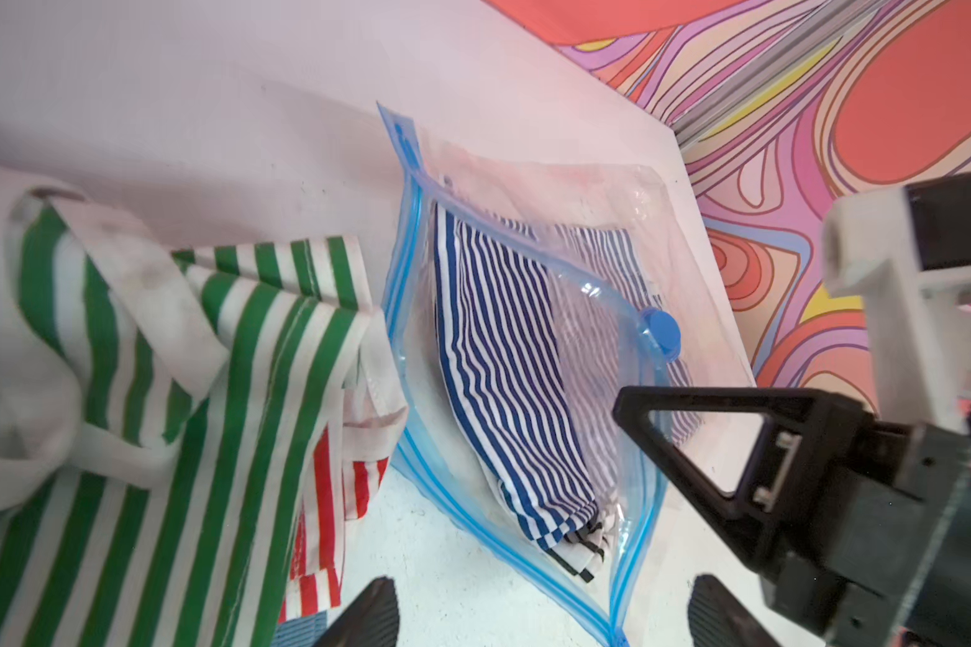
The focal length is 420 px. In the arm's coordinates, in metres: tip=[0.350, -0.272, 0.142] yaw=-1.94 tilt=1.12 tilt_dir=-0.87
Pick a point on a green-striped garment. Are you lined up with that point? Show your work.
Green-striped garment: pixel (110, 611)
Going straight down, the gripper lands at: (334, 590)
Gap right in the picture ≈ -0.069 m
Gap up in the picture ≈ -0.001 m
Picture right, in the arm's axes = (cos(yaw), sin(yaw)) = (cos(-1.94), sin(-1.94)) = (-0.361, -0.933)
Picture up, in the arm's axes = (-sin(yaw), cos(yaw)) = (0.933, -0.361)
Move = gap right · picture right + gap up · picture up = -0.069 · (-0.361, -0.933) + (-0.001) · (0.933, -0.361) = (0.024, 0.065) m
Target = tip + move = (0.350, -0.272) + (0.024, 0.065) = (0.374, -0.207) m
Length of the move = √(0.024² + 0.065²) = 0.069 m
Lined up (within 0.02 m)? 0.069 ≥ 0.02, so no
